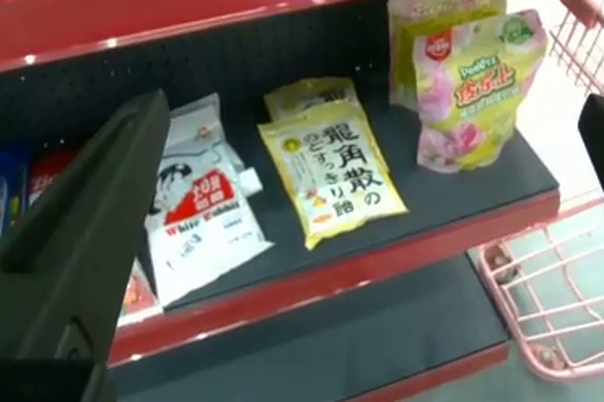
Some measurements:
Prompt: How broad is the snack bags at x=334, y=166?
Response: 5 in

